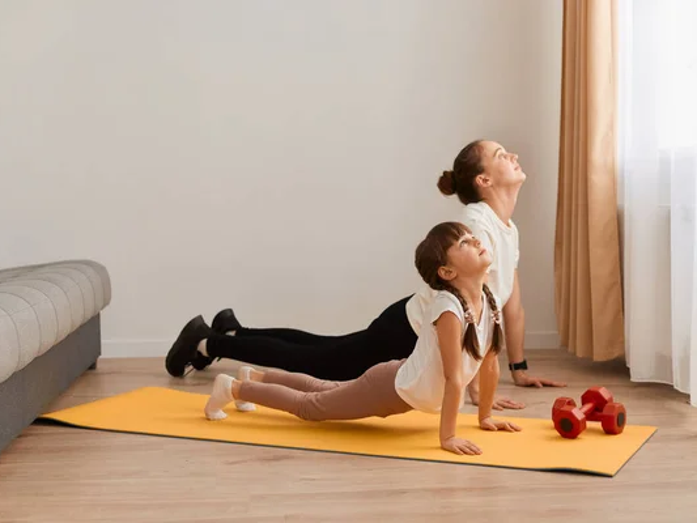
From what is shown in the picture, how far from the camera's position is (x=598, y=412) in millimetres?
2515

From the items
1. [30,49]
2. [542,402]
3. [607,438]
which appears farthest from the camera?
[30,49]

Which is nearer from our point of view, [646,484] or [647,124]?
[646,484]

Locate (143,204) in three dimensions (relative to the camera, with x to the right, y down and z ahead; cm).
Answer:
(-81, -22, 378)

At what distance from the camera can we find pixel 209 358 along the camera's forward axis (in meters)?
3.39

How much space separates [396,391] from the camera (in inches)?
94.5

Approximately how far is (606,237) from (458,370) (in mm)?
1227

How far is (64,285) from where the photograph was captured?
2.83m

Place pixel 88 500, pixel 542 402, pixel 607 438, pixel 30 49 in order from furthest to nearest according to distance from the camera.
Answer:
pixel 30 49, pixel 542 402, pixel 607 438, pixel 88 500

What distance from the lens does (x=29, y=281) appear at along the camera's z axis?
272 centimetres

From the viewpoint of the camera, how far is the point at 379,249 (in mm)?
3878

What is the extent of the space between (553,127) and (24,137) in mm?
2097

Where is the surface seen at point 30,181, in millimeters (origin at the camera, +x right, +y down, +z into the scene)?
(-1237, -313, 3737)

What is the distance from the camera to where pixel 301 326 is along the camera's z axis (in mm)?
3870

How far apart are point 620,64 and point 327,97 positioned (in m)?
1.17

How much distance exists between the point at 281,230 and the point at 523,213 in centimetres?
99

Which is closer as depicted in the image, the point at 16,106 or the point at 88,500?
the point at 88,500

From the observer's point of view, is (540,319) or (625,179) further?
(540,319)

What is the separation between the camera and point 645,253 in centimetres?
299

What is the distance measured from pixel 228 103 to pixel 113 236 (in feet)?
2.26

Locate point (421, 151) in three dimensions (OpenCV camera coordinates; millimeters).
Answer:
(294, -444, 3871)

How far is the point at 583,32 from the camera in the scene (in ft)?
11.0

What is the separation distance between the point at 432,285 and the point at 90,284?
130 centimetres
